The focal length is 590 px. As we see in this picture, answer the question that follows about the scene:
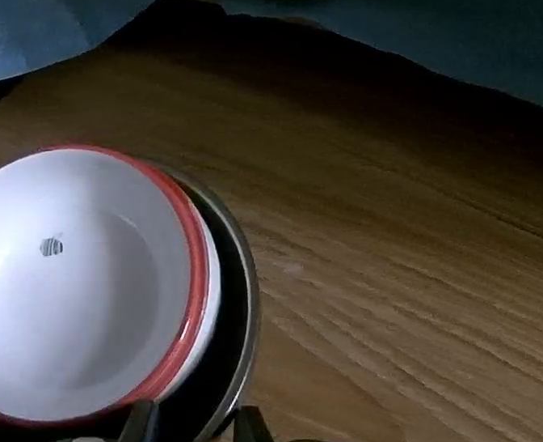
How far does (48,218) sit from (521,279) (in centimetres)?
20.6

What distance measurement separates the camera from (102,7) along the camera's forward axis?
380 mm

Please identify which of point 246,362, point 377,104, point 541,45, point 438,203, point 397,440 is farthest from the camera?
point 377,104

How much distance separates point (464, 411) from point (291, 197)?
0.139 m

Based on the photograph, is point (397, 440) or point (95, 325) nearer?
point (95, 325)

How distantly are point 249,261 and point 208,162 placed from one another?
0.185 metres

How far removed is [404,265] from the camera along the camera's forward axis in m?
0.275

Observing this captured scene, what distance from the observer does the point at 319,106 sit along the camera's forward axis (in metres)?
0.352

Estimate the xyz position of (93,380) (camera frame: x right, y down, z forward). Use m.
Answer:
(-0.044, 0.040, 0.142)

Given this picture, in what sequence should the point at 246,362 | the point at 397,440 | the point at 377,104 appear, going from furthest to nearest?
the point at 377,104, the point at 397,440, the point at 246,362

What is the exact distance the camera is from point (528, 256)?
26.8cm

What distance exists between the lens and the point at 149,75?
15.64 inches

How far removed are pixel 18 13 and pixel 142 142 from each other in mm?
129

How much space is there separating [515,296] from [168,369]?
180mm

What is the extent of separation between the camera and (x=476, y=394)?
0.230 meters

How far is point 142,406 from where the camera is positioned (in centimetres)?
12.5

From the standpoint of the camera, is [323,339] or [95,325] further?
[323,339]

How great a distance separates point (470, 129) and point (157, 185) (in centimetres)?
22.4

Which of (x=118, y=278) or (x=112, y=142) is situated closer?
(x=118, y=278)

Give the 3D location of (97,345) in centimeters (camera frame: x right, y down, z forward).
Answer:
(-4.5, 3.2, 15.0)

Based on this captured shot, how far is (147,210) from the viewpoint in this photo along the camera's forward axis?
157 millimetres

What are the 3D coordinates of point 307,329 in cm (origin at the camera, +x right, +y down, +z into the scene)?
(1.6, 4.7, 26.1)

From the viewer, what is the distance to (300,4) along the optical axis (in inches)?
11.93
